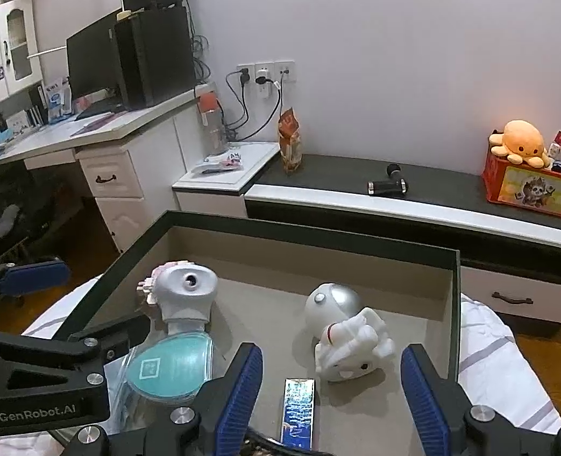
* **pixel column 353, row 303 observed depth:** 216mm.
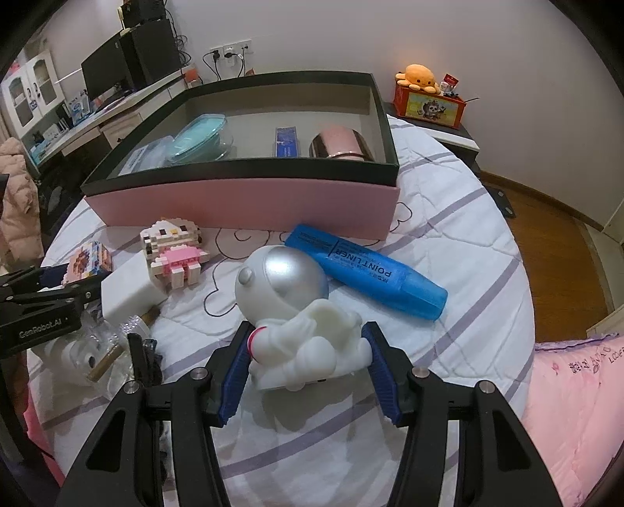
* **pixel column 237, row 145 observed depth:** 231mm.
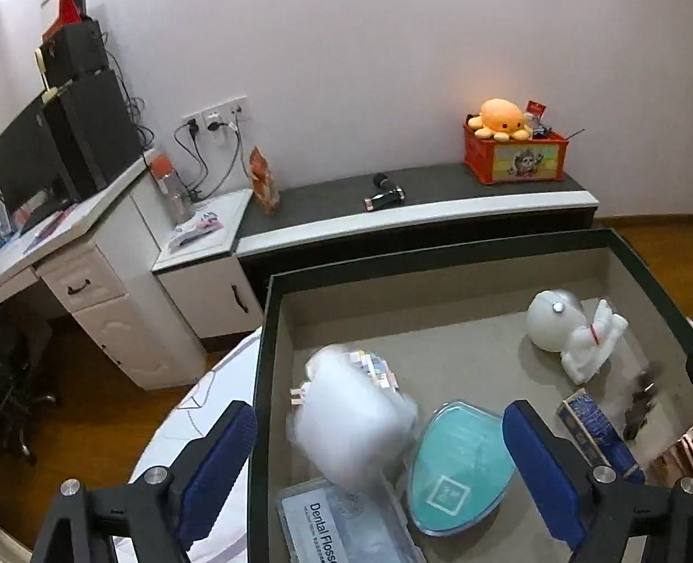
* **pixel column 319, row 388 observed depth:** 145mm.
